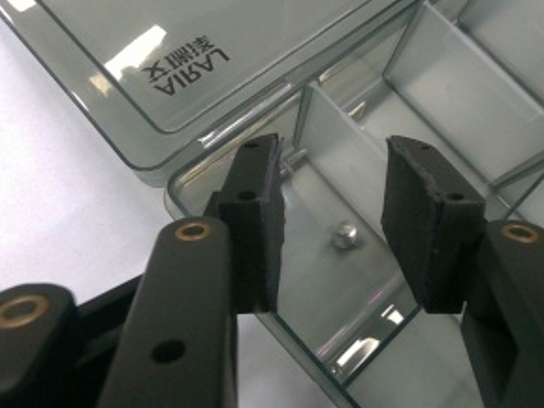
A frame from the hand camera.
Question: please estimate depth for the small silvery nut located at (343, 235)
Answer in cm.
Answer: Looks like 14.3cm.

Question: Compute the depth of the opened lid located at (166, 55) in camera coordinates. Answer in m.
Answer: Depth: 0.144m.

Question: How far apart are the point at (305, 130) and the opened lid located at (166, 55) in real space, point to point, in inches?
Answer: Somewhere around 2.2in.

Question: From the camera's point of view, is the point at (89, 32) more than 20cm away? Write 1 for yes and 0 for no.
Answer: 0

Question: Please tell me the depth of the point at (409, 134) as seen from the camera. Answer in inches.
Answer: It's roughly 6.1in from the lens.

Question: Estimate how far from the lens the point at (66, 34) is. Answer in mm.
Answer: The point at (66, 34) sits about 149mm away.

